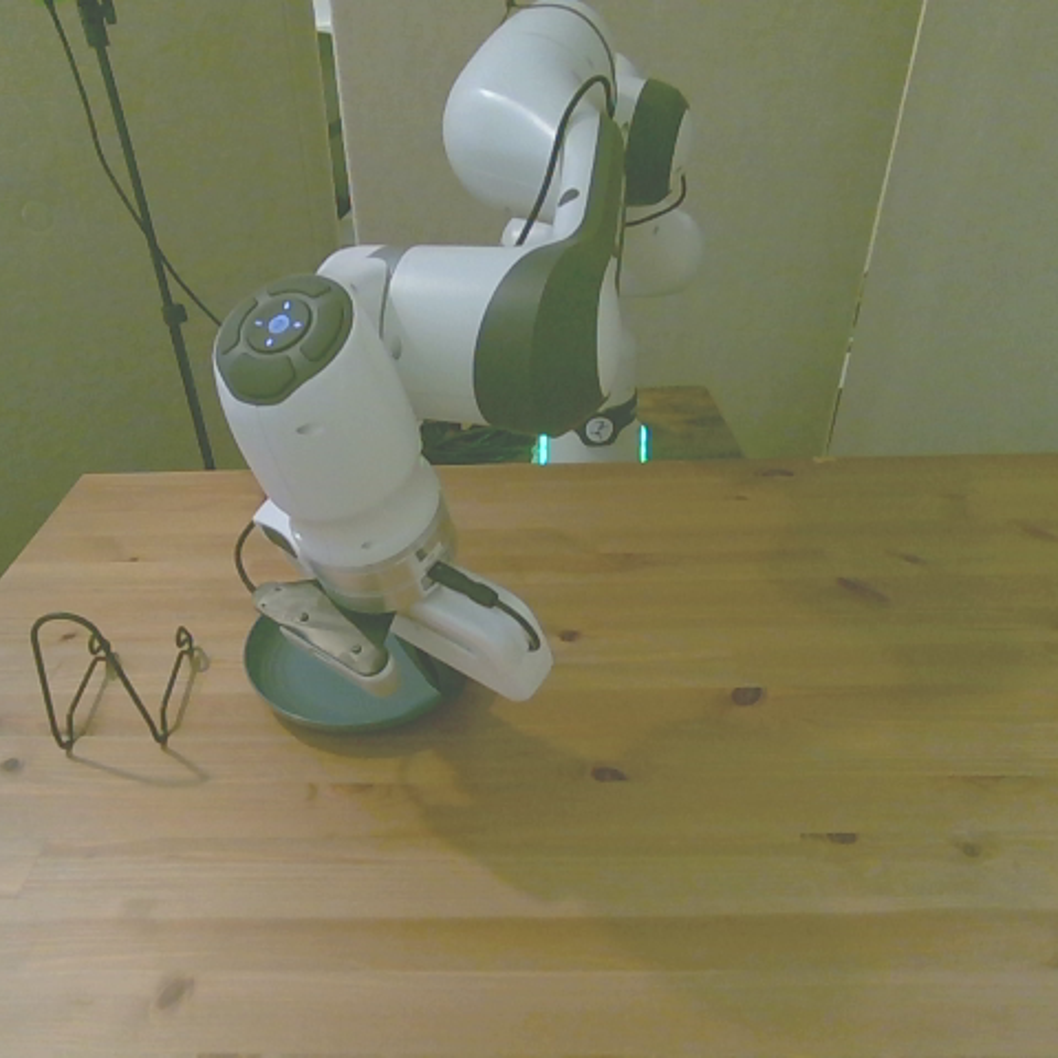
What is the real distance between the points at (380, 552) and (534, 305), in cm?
14.9
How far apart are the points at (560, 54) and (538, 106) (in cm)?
6.9
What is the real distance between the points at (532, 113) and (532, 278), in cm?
19.0
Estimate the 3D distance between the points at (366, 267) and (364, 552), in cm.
14.7
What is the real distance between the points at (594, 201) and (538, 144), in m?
0.09
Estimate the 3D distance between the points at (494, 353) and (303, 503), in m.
0.12
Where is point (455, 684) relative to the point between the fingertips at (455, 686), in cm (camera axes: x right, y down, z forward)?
0.0, -0.6, -2.5
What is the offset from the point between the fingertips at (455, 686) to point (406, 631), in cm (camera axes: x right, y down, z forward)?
-3.0, -5.4, -9.8
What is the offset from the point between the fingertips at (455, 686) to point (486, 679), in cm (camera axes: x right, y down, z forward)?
2.1, -2.9, -13.4
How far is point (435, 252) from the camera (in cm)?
44.8
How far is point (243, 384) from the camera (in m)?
0.38
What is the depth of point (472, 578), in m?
0.49
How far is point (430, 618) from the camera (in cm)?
49.7
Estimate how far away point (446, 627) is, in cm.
49.0
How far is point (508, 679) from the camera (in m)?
0.49
